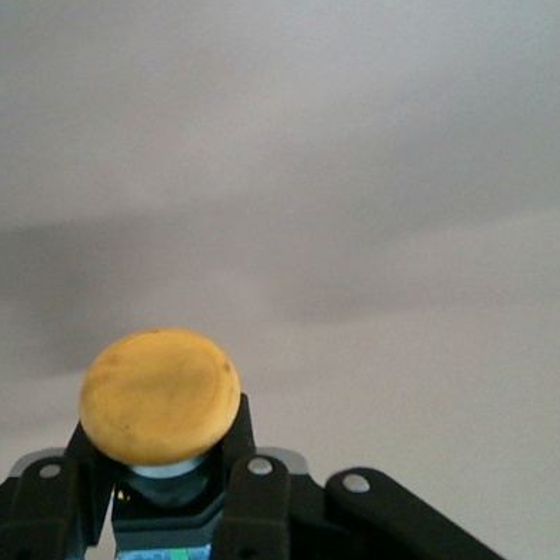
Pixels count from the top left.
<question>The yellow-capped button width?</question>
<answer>3.8 cm</answer>
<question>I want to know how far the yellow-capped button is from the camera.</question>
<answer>13.1 cm</answer>
